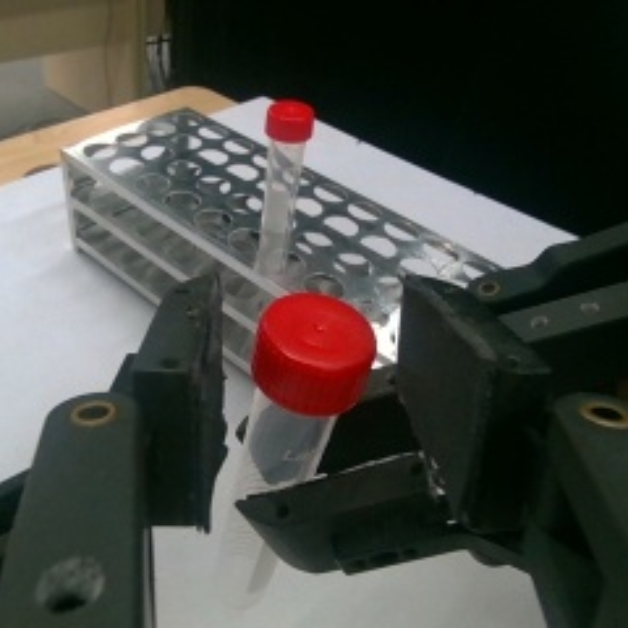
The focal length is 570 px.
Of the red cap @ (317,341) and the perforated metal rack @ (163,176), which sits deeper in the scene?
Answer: The perforated metal rack
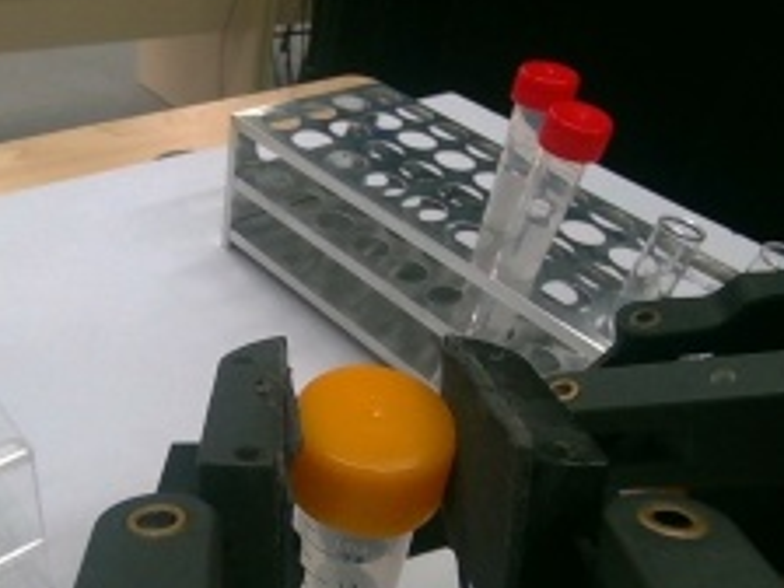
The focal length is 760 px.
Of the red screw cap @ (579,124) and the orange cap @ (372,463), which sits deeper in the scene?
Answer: The red screw cap
